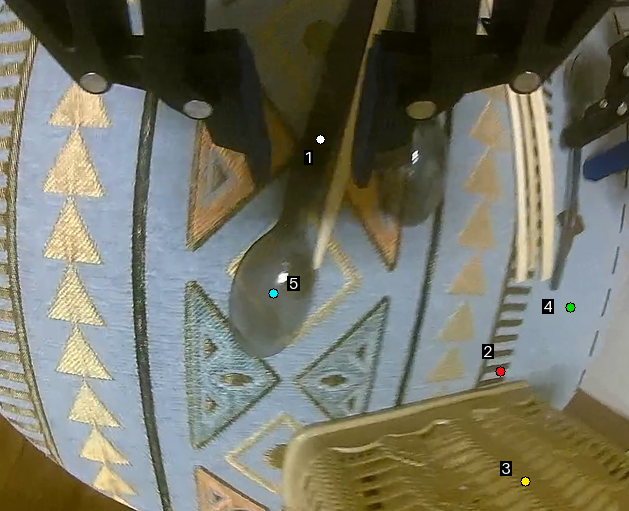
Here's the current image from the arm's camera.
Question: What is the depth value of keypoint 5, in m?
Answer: Estimated at 0.130 m.

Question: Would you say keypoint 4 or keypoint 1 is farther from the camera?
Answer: That's keypoint 4.

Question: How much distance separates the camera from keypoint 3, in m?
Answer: That's 0.117 m.

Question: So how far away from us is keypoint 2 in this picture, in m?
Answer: The camera is 0.206 m from keypoint 2.

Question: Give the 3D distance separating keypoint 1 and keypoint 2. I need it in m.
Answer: Around 0.190 m.

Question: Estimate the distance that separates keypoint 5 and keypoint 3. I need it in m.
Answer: Best guess: 0.147 m.

